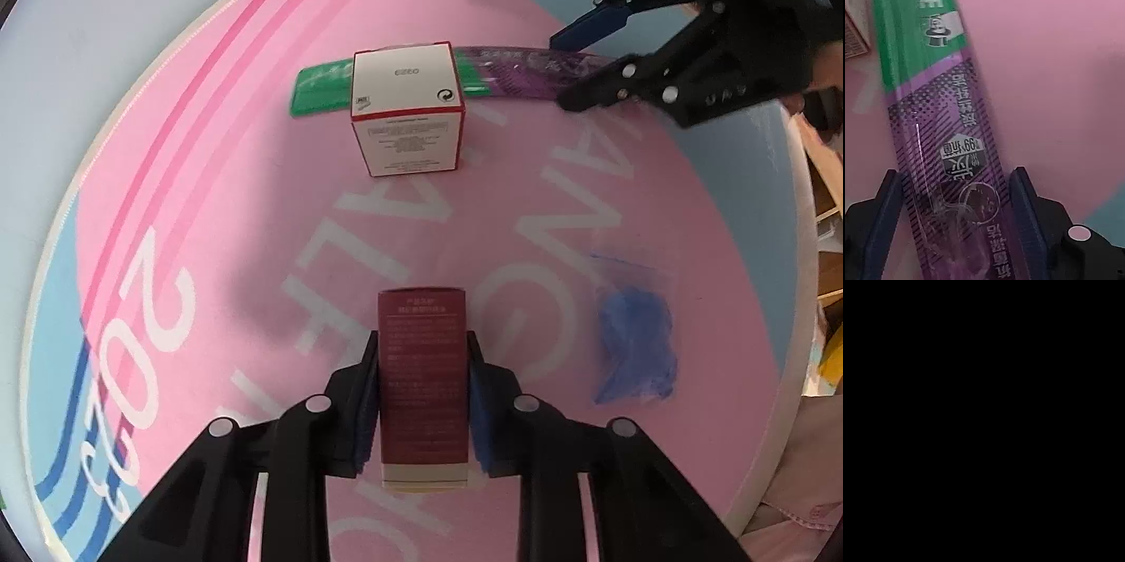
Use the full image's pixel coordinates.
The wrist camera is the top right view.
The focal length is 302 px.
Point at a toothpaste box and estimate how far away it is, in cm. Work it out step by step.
Position in the image: (932, 88)
Opposite edges: (895, 150), (991, 126)
Apparent size = sqrt((991 - 895)^2 + (150 - 126)^2) = 99 px
Real size ≈ 4.2 cm
Distance = focal length * real size / apparent size = 302 * 4.2 / 99 = 12.8 cm
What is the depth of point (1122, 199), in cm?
11.9
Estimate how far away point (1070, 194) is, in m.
0.122
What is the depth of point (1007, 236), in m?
0.111
